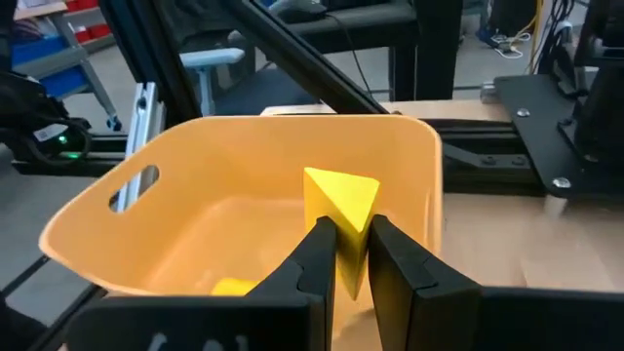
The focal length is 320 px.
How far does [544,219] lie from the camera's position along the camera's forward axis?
8.60 inches

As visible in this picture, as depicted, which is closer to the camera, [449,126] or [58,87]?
[449,126]

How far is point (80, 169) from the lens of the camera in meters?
0.379

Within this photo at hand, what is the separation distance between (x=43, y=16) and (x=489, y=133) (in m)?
2.812

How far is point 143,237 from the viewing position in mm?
221

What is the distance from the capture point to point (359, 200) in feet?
0.345

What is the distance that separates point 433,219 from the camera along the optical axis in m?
0.135

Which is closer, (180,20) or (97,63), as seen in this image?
(180,20)

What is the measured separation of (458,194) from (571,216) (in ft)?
0.241

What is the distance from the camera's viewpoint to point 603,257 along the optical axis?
0.189 metres

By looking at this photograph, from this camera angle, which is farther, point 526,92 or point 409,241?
point 526,92

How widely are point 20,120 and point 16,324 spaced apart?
265 mm

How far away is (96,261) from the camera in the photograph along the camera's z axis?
181mm

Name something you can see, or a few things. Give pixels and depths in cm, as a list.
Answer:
- yellow wedge block (342, 210): 10.1 cm

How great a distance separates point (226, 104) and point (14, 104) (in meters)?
0.883

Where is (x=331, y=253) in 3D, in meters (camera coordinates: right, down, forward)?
(0.004, 0.018, 0.077)

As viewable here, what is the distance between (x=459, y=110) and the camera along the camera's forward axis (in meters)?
0.364

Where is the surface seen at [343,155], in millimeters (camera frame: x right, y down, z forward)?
(21, -17, 232)
